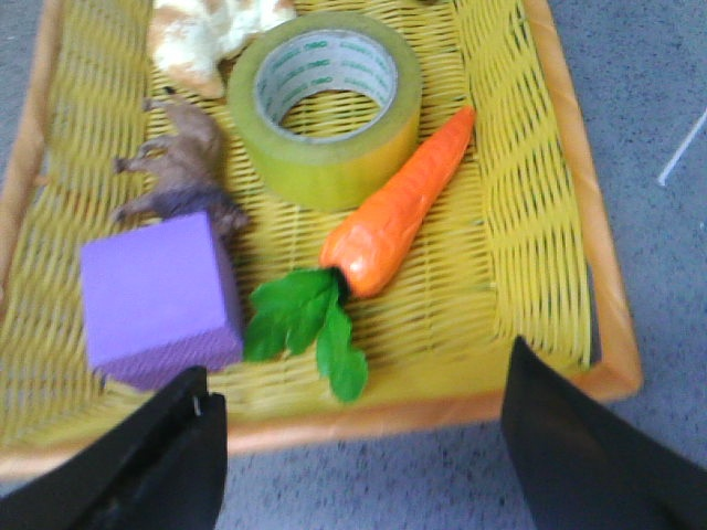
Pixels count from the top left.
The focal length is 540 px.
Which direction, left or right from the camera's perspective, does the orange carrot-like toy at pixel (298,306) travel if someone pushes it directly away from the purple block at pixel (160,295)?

right

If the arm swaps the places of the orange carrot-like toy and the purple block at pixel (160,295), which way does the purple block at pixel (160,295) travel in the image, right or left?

right

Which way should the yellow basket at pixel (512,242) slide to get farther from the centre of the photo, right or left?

right

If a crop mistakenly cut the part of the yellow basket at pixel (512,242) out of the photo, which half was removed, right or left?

right

